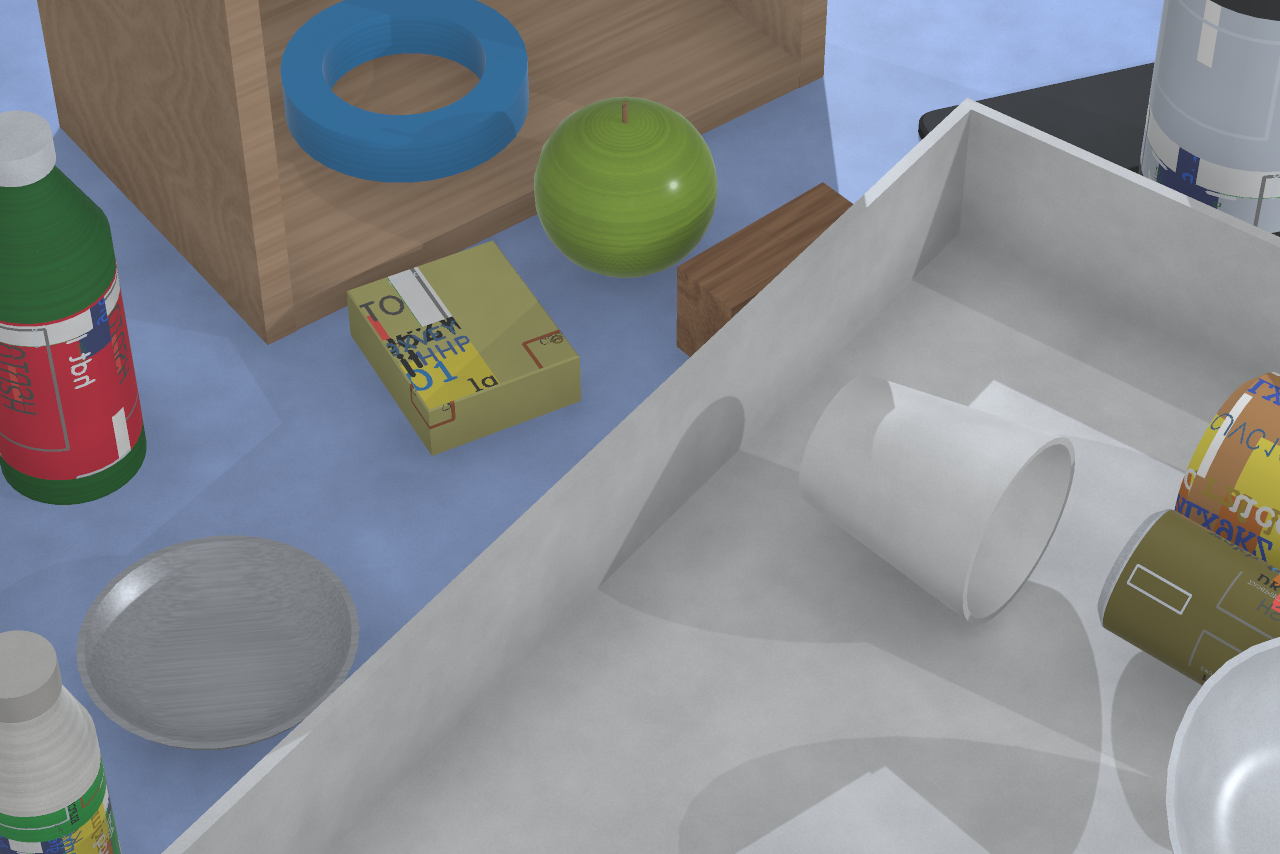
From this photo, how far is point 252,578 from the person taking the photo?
1207 mm

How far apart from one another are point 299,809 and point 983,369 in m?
0.382

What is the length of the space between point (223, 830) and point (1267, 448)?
1.389 ft

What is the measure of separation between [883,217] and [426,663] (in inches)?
12.01

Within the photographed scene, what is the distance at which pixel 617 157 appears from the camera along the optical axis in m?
1.296

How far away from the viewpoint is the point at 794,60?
143.3 cm

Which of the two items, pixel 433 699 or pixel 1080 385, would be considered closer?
pixel 433 699

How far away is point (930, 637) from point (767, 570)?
7.3 centimetres

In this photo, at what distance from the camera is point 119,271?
4.435ft

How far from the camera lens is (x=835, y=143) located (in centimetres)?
141.3

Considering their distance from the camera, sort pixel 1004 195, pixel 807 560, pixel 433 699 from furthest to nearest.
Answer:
pixel 1004 195 → pixel 807 560 → pixel 433 699

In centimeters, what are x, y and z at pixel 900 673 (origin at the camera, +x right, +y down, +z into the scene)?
(10.2, 9.7, 118.0)

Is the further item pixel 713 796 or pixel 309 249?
pixel 309 249

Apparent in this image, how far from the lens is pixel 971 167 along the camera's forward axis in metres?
1.334

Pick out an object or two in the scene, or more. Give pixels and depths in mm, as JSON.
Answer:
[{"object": "cup", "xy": [939, 490], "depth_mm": 1154}]

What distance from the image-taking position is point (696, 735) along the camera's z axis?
1.159 m

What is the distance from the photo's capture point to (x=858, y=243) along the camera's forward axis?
1.276m

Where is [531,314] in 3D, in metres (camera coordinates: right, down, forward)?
(-0.047, -0.048, 1.290)
